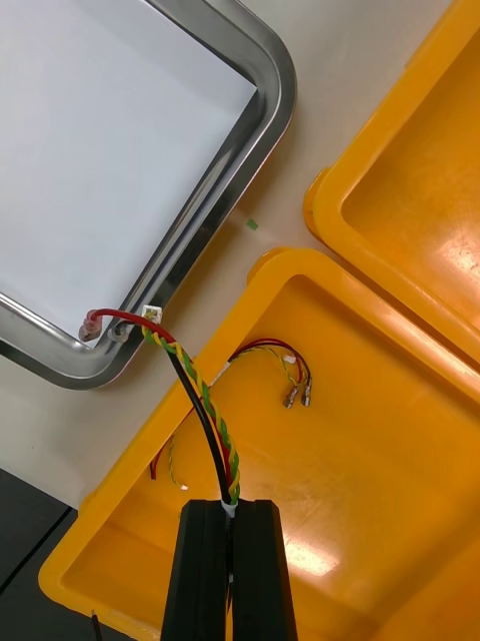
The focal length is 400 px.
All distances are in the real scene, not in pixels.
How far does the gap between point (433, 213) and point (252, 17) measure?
6.66 inches

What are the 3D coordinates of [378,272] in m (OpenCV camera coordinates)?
(0.082, -0.026, 0.219)

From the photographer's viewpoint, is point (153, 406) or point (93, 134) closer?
point (93, 134)

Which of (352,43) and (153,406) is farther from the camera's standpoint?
(153,406)

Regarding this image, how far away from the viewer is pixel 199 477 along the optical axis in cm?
33.0

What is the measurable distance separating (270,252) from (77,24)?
0.182 meters

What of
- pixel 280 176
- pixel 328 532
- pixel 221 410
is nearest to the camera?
pixel 280 176

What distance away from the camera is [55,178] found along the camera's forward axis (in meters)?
0.259

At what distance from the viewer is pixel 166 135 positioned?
253 millimetres

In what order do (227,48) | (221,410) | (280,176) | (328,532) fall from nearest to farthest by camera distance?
(227,48), (280,176), (221,410), (328,532)

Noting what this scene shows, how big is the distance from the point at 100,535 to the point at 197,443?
0.372 feet

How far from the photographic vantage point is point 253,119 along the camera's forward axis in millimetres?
245

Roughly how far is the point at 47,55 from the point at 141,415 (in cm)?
25.2

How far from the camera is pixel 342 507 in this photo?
13.48 inches

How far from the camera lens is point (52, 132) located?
9.86 inches

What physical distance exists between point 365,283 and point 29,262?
0.736 feet

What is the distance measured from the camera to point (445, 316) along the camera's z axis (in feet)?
0.748

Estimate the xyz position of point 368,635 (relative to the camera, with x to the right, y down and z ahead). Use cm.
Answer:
(13.6, 31.4, 38.9)

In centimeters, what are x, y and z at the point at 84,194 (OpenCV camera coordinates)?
(-9.8, -8.4, 26.2)

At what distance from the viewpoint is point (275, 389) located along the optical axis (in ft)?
1.006

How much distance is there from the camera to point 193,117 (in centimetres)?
25.0

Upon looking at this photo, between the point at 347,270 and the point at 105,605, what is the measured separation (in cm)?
29.1

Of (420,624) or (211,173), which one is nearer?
(211,173)
